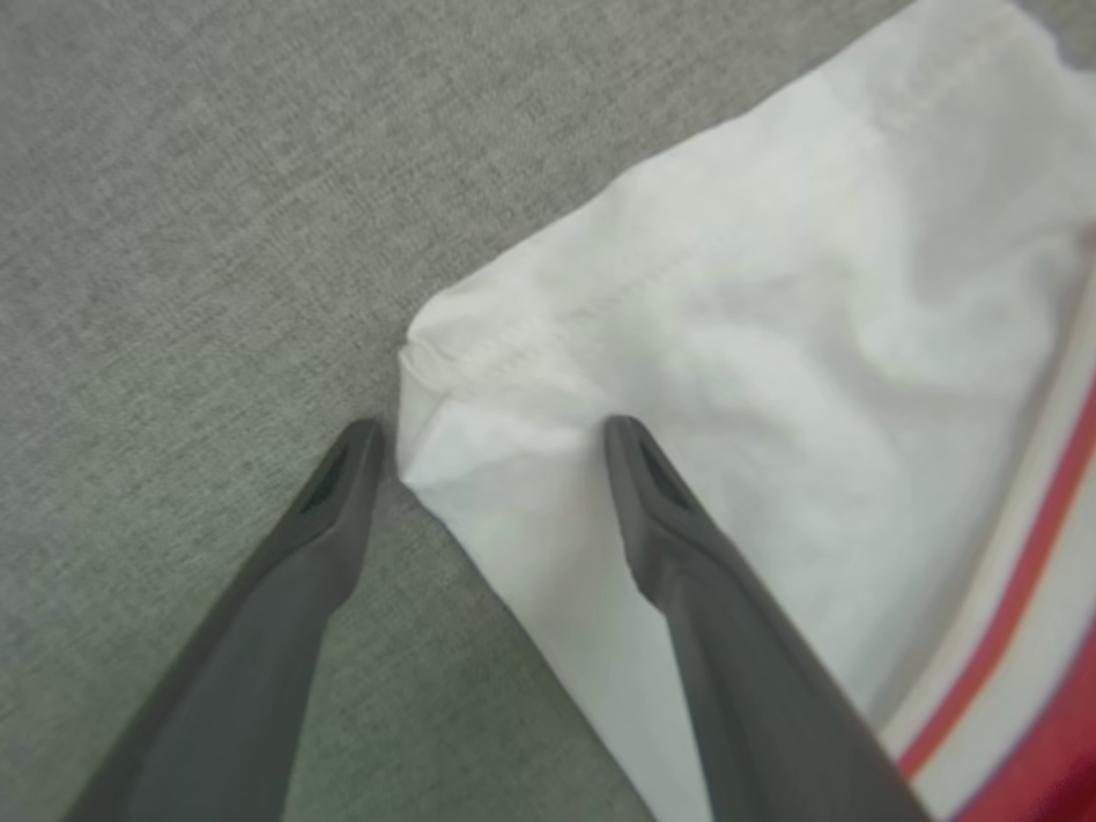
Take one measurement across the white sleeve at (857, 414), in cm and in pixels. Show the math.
Real span ~ 9.4 cm
Edges: (681, 142), (966, 583)
Span in the image = sqrt((966 - 681)**2 + (583 - 142)**2) = 525 px
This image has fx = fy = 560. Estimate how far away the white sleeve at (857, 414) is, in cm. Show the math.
Depth = focal length * real span / span in the image = 560 * 9.4 / 525 = 10.0 cm
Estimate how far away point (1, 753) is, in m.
0.089
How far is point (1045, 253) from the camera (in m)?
0.096
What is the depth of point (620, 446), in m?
0.090
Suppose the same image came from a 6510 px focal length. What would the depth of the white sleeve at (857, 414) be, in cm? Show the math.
Depth = focal length * real span / span in the image = 6510 * 9.4 / 525 = 116.6 cm
